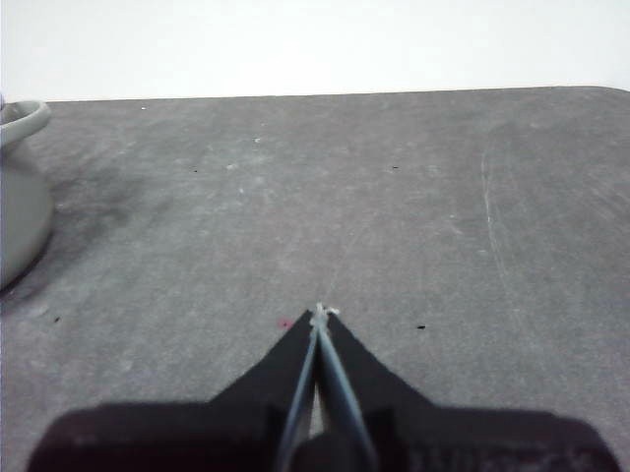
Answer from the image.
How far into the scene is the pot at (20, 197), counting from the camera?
Roughly 12.7 inches.

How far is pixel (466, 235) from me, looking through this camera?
Roughly 14.8 inches.

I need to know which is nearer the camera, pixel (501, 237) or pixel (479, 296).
Pixel (479, 296).

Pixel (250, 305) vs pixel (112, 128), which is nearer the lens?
Pixel (250, 305).

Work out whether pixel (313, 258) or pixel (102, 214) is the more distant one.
Pixel (102, 214).

